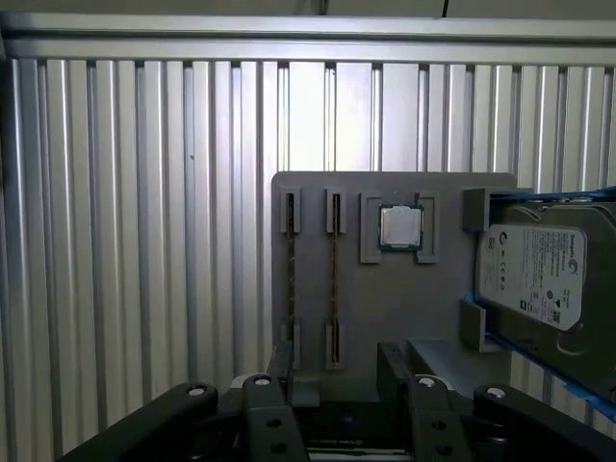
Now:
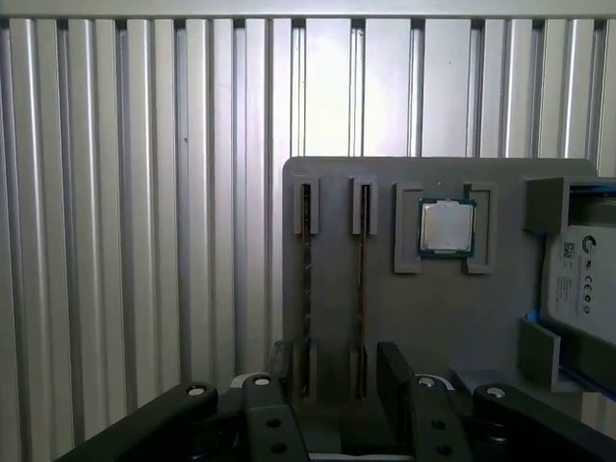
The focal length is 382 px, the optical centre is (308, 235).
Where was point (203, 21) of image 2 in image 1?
[206, 63]
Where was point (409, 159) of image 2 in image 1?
[371, 173]
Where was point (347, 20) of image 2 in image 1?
[322, 63]
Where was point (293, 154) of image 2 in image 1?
[279, 168]
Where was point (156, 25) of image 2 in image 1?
[168, 66]
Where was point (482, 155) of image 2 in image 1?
[429, 169]
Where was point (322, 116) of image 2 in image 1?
[302, 139]
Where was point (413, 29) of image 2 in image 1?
[374, 70]
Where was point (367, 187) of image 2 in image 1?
[337, 196]
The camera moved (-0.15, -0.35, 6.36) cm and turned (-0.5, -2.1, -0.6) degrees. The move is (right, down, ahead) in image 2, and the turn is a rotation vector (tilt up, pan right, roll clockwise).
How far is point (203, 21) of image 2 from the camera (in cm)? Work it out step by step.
Match in image 1: (206, 63)
Lens distortion: small
With the camera's turn undone = (206, 63) rotated by (0.5, 2.1, 0.6) degrees = (222, 60)
Shift in y = 60 - 21 = 39 px
Pixels from centre = 60 - 235 = -175 px
Depth = (focal length * move down - pixels from centre * move ahead) / shift = (382 * (-0.35) - (-175) * 6.36) / 39 = (-133.7 - (-1113)) / 39 = 979.3 / 39 = 25.1 cm
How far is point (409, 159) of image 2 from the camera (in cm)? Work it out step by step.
Match in image 1: (371, 173)
Lens distortion: small
With the camera's turn undone = (371, 173) rotated by (0.5, 2.1, 0.6) degrees = (386, 170)
Shift in x = 386 - 409 = -23 px
Pixels from centre = 386 - 308 = 78 px
Depth = (focal length * move right - pixels from centre * move ahead) / shift = (382 * (-0.15) - 78 * 6.36) / (-23) = (-57.3 - 496.08) / (-23) = -553.38 / (-23) = 24.1 cm
